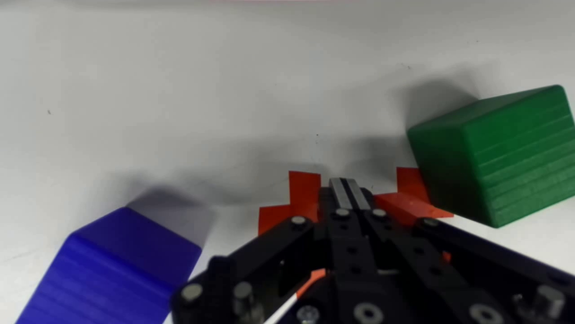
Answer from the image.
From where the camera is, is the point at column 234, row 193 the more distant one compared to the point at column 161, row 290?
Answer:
yes
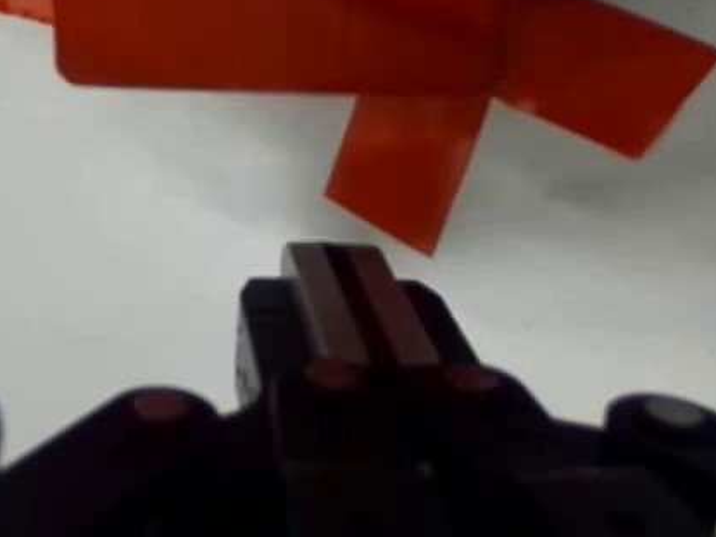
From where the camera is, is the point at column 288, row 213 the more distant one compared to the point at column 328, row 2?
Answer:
yes
